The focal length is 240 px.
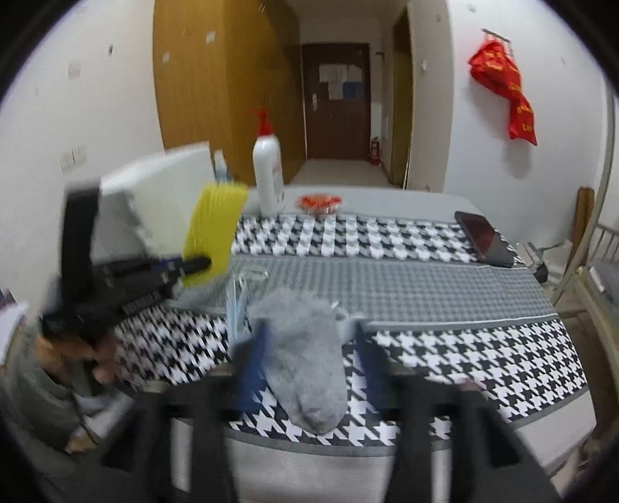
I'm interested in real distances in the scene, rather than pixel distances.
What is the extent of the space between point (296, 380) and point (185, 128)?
1.68 meters

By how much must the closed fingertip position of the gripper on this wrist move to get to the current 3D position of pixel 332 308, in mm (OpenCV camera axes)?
(20, 7, 99)

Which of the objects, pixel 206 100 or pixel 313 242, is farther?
pixel 206 100

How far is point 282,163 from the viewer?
241.5 cm

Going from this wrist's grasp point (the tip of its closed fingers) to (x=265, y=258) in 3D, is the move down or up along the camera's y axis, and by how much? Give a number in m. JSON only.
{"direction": "up", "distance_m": 0.044}

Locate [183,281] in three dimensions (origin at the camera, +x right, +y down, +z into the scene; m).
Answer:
(-0.129, 0.018, 0.217)

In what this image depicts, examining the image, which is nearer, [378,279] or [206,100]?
[378,279]

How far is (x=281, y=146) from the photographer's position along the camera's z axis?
230.9 centimetres

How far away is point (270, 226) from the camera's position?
0.41 m

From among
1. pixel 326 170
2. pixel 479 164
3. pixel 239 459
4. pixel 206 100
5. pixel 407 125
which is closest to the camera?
pixel 239 459

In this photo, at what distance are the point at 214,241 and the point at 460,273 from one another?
31.4 cm

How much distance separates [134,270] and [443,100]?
155.6cm

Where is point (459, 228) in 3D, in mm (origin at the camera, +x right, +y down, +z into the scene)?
(283, -67, 381)

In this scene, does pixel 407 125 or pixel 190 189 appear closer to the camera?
pixel 190 189

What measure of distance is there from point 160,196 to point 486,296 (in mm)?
420

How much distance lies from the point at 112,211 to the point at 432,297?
0.39 m

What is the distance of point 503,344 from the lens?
7.34 inches

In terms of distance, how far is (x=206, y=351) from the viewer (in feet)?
0.70

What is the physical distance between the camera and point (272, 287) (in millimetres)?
285

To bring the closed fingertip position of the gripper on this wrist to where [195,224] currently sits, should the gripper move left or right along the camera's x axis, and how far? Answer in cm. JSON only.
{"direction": "left", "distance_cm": 10.9}

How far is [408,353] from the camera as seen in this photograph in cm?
20.2

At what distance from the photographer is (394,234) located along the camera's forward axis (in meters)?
0.37

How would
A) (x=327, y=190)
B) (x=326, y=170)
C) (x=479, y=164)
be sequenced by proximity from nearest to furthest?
1. (x=327, y=190)
2. (x=479, y=164)
3. (x=326, y=170)

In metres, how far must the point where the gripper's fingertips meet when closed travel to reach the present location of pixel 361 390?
0.10

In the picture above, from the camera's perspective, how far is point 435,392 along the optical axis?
0.07m

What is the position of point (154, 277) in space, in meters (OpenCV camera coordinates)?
(-0.125, 0.011, 0.161)
